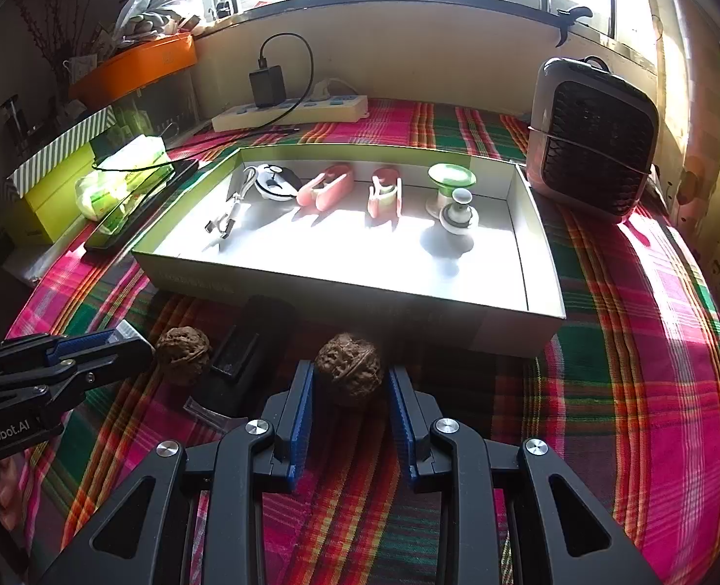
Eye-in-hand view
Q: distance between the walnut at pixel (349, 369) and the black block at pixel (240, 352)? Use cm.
5.0
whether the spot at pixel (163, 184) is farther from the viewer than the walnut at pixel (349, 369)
Yep.
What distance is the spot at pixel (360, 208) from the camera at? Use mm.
217
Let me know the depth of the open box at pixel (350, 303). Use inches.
5.2
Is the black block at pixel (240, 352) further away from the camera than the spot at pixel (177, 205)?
Nope.
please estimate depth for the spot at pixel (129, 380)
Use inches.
5.3
